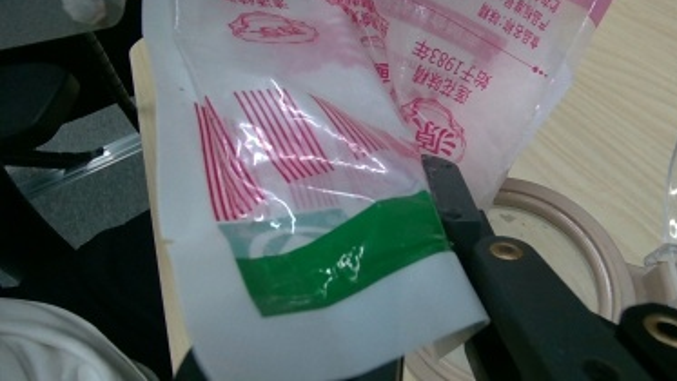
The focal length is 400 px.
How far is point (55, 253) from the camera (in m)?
0.450
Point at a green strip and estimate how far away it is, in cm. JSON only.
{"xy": [300, 280], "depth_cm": 6.4}
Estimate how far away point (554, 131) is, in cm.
27.1
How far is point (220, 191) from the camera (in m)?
0.074
